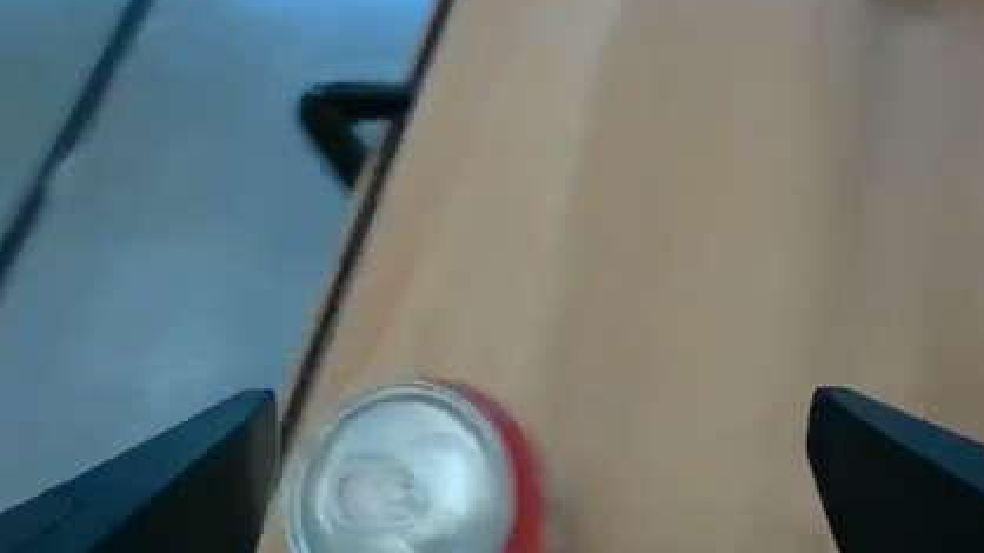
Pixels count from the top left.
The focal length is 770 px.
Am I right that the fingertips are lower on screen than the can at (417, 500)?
no
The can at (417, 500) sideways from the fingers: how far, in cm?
left 2.0 centimeters
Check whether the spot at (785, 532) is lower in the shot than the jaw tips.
yes
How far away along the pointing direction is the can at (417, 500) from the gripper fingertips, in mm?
about 53 millimeters
